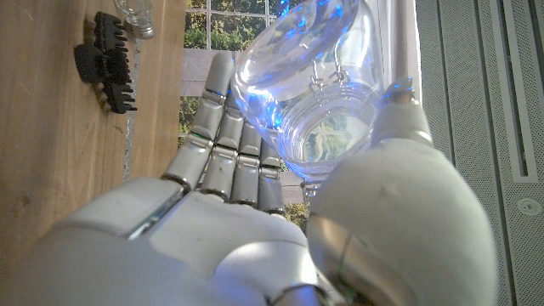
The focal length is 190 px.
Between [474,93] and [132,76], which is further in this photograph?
[474,93]

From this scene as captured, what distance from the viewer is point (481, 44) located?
1.053 m

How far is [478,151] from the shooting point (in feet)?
3.424

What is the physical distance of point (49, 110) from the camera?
7.18 inches

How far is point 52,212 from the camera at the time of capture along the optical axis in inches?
7.43

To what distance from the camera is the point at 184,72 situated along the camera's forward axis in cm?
60.7

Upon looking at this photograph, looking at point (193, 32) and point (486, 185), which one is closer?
point (193, 32)

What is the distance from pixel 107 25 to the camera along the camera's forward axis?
0.224m

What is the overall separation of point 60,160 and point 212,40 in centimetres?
56.7

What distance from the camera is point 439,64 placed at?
49.23 inches

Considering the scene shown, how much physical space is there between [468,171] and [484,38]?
67.5 cm

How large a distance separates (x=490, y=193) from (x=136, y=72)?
1547 mm

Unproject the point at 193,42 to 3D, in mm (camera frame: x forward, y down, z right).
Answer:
(619, -351, -266)

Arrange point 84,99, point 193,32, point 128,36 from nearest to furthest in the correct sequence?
point 84,99 → point 128,36 → point 193,32

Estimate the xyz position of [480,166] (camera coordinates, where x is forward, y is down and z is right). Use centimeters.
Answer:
(103.4, 3.2, 111.5)

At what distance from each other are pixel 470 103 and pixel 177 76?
150.6 cm

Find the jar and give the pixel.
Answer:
(310, 85)

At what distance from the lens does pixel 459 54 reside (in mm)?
1153
